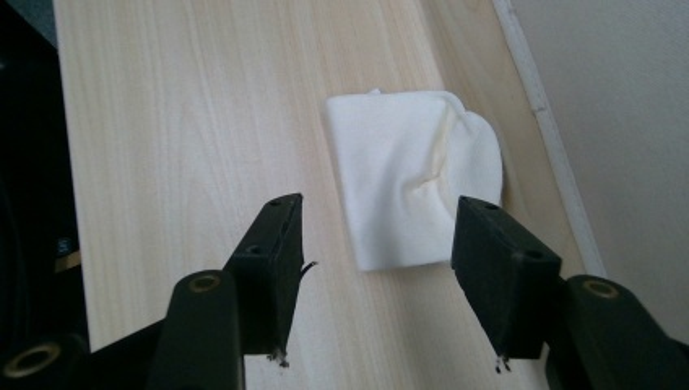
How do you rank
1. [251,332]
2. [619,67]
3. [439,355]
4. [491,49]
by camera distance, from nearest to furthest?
[251,332]
[619,67]
[439,355]
[491,49]

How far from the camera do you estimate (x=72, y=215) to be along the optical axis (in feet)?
0.95

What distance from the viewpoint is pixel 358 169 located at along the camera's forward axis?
18.1 centimetres

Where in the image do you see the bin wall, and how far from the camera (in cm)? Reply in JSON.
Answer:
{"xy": [618, 122], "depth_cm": 13.0}

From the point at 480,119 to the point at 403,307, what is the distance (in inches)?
3.95

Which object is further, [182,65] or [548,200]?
[182,65]

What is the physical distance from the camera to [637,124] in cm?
12.1

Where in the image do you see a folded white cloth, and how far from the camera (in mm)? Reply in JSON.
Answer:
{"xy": [413, 190], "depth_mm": 177}

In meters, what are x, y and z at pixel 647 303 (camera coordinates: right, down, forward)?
(0.118, 0.042, 0.136)

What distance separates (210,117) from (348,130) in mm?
77

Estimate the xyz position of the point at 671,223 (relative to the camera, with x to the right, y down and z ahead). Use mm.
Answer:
(109, 10, 117)

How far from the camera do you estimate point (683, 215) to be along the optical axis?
112mm

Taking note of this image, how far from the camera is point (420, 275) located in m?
0.17

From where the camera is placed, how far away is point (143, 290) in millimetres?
181

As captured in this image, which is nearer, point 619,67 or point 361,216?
point 619,67

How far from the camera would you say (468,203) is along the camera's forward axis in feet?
0.31

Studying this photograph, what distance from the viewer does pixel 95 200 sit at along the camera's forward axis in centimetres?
19.1

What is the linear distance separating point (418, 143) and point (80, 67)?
200 millimetres

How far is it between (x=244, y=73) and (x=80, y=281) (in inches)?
8.96
